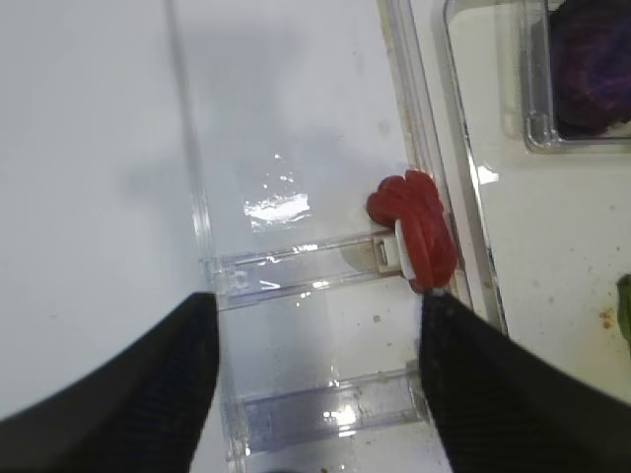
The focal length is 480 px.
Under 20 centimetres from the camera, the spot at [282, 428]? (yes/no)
No

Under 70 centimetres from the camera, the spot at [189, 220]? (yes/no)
Yes

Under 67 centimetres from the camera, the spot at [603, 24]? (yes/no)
Yes

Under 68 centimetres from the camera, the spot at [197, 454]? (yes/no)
Yes

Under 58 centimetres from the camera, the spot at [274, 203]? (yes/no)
Yes

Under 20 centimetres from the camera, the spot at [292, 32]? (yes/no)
No

